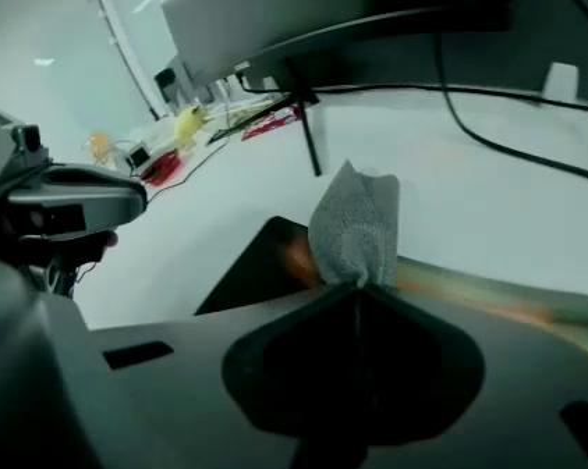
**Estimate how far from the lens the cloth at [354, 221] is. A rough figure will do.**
14 cm

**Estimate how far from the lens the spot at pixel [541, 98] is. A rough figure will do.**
10 cm

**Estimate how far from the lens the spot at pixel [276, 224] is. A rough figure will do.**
19 cm

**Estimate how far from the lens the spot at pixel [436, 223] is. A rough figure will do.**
12 cm

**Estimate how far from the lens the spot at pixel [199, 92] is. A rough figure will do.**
67 cm

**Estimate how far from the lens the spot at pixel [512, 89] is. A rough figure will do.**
13 cm

